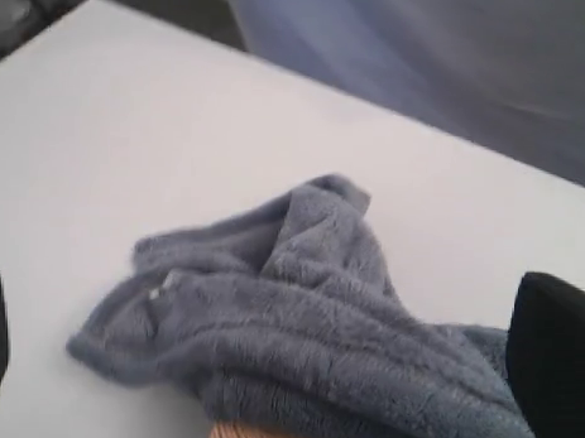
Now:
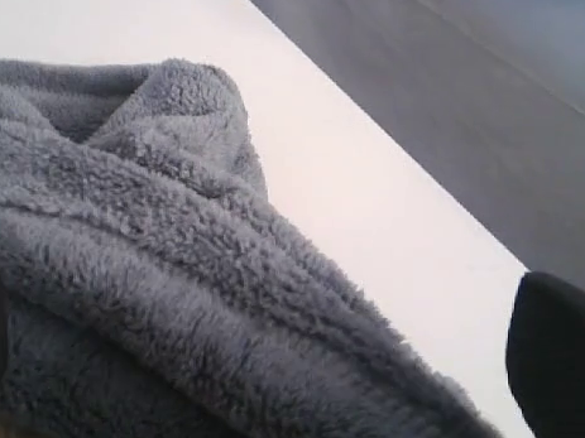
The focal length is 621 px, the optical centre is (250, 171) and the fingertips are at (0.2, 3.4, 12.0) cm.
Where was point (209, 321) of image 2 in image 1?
[313, 356]
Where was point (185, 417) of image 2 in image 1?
[318, 405]
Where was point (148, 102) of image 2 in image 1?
[292, 224]
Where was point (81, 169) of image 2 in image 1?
[249, 294]
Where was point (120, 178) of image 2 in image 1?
[264, 294]
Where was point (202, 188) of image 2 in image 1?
[310, 281]
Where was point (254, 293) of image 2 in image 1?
[333, 335]
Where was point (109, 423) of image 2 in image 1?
[290, 416]
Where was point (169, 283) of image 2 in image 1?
[294, 343]
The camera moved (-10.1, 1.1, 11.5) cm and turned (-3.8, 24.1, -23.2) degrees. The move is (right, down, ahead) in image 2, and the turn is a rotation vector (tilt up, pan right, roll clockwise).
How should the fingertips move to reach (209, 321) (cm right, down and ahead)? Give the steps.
In image 1: (313, 356)
Lens distortion: small
Without the rotation = (313, 356) rotated by (3.8, -24.1, 23.2) degrees = (-23, 280)
Disparity in x = -23 - 209 = -232 px
Pixels from centre = -23 - 250 = -273 px
Depth = (focal length · move right - pixels from centre · move ahead) / disparity = (621 · (-10.1) - (-273) · 11.5) / (-232) = (-6272.1 - (-3139.5)) / (-232) = -3132.6 / (-232) = 13.5 cm
Right of the camera = (x - centre x) · depth / focal length = (209 - 250) · 13.5 / 621 = -0.9 cm
Down from the camera = (y - centre y) · depth / focal length = (321 - 171) · 13.5 / 621 = 3.3 cm
Offset = (right, down, depth) - fingertips = (-0.9, 3.3, 13.5) - (0.2, 3.4, 12.0) = (-1.1, -0.1, 1.5) cm
If I closed now, would that point be between the fingertips? maybe
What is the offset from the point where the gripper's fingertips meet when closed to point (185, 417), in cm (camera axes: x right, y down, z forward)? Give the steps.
In image 1: (318, 405)
Lens distortion: small
Without the rotation = (318, 405) rotated by (3.8, -24.1, 23.2) degrees = (-39, 329)
Disparity in x = -39 - 185 = -224 px
Pixels from centre = -39 - 250 = -289 px
Depth = (focal length · move right - pixels from centre · move ahead) / disparity = (621 · (-10.1) - (-289) · 11.5) / (-224) = (-6272.1 - (-3323.5)) / (-224) = -2948.6 / (-224) = 13.2 cm
Right of the camera = (x - centre x) · depth / focal length = (185 - 250) · 13.2 / 621 = -1.4 cm
Down from the camera = (y - centre y) · depth / focal length = (417 - 171) · 13.2 / 621 = 5.2 cm
Offset = (right, down, depth) - fingertips = (-1.4, 5.2, 13.2) - (0.2, 3.4, 12.0) = (-1.6, 1.8, 1.2) cm
If I closed now, would that point be between the fingertips? no
